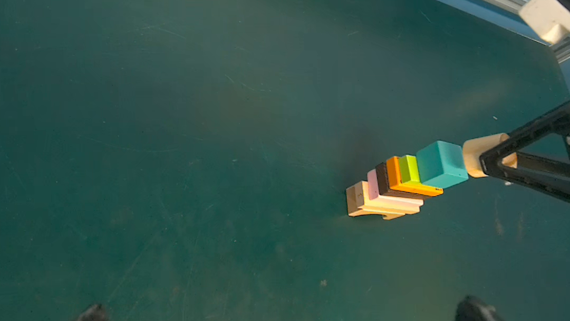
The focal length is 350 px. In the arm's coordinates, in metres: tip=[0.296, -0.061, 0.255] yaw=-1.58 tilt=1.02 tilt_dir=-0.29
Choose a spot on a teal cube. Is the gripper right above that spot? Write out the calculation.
Teal cube: pixel (442, 164)
Where the gripper would land: (154, 316)
Offset right in the picture: about 0.210 m
Offset up in the picture: about 0.107 m
Picture right, in the arm's axes = (cos(yaw), sin(yaw)) = (cos(-1.58), sin(-1.58)) = (-0.009, -1.000)
Picture up, in the arm's axes = (-sin(yaw), cos(yaw)) = (1.000, -0.009)
Move = offset right * picture right + offset up * picture up = 0.210 * (-0.009, -1.000) + 0.107 * (1.000, -0.009) = (0.105, -0.211) m
New position = tip + move = (0.296, -0.061) + (0.105, -0.211) = (0.401, -0.272) m
Length of the move = sqrt(0.105^2 + (-0.211)^2) = 0.236 m
Lined up (within 0.02 m)? 0.236 >= 0.02, so no
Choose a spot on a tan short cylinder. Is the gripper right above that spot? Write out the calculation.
Tan short cylinder: pixel (474, 151)
Where the gripper would land: (154, 316)
Offset right in the picture: about 0.208 m
Offset up in the picture: about 0.106 m
Picture right, in the arm's axes = (cos(yaw), sin(yaw)) = (cos(-1.58), sin(-1.58)) = (-0.009, -1.000)
Picture up, in the arm's axes = (-sin(yaw), cos(yaw)) = (1.000, -0.009)
Move = offset right * picture right + offset up * picture up = 0.208 * (-0.009, -1.000) + 0.106 * (1.000, -0.009) = (0.104, -0.209) m
New position = tip + move = (0.296, -0.061) + (0.104, -0.209) = (0.400, -0.270) m
Length of the move = sqrt(0.104^2 + (-0.209)^2) = 0.233 m
Lined up (within 0.02 m)? 0.233 >= 0.02, so no
